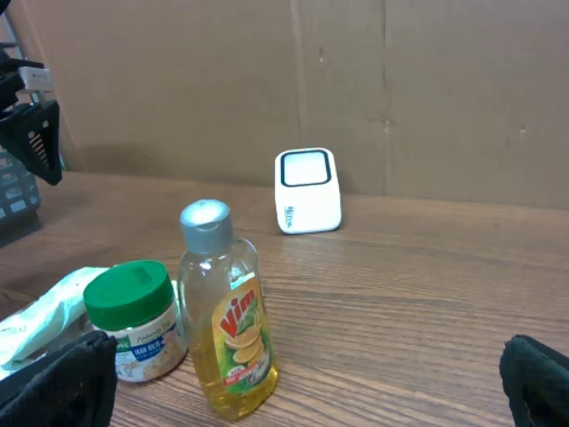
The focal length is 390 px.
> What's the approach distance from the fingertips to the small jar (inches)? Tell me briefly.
Approximately 6.8 in.
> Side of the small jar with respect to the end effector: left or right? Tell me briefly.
Hmm, left.
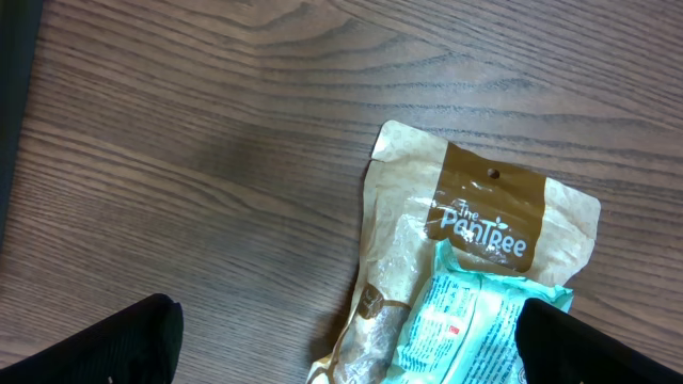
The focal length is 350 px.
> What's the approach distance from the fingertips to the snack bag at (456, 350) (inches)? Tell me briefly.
Approximately 2.6 in.
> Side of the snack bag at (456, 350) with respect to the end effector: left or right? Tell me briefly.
Hmm, right.
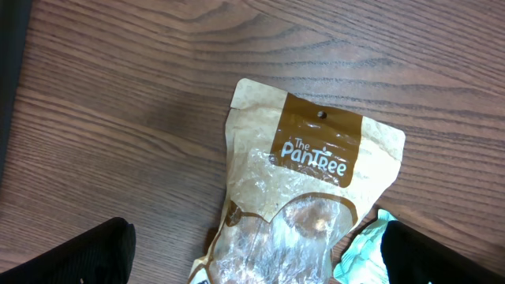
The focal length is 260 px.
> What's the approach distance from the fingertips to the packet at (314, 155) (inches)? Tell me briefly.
Approximately 4.3 in.
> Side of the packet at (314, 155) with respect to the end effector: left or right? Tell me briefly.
Hmm, right.
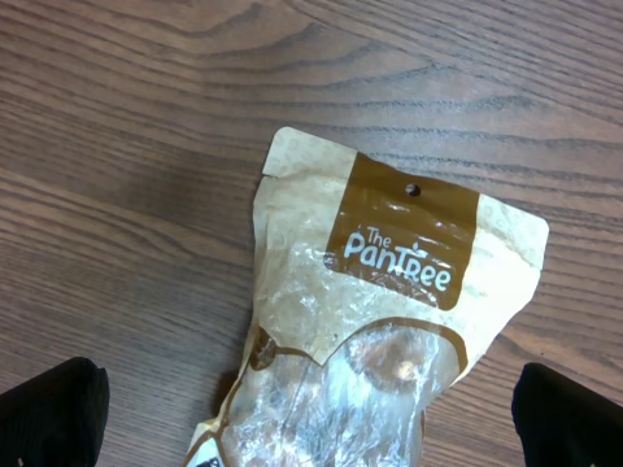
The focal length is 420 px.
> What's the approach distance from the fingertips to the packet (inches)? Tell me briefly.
Approximately 4.3 in.
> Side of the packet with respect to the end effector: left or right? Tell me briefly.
Hmm, right.
